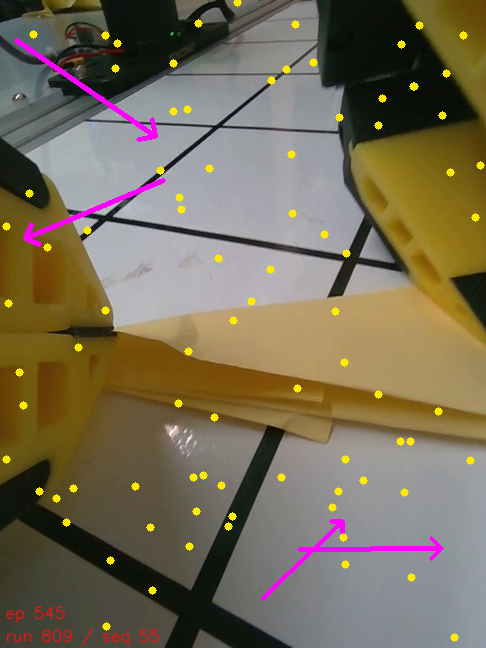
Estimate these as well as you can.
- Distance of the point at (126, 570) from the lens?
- Roughly 7.1 centimeters.
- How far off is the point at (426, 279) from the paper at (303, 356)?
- Roughly 3.7 centimeters.
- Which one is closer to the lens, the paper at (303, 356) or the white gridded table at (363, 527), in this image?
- The white gridded table.
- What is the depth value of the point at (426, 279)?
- Roughly 10.1 centimeters.
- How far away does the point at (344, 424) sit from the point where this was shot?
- Roughly 8.6 centimeters.
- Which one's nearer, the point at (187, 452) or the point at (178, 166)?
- The point at (187, 452).
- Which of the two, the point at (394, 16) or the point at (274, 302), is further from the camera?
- The point at (274, 302).
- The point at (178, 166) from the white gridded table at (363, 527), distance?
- Roughly 17.1 centimeters.
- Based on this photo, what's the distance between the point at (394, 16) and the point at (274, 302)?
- Roughly 7.1 centimeters.
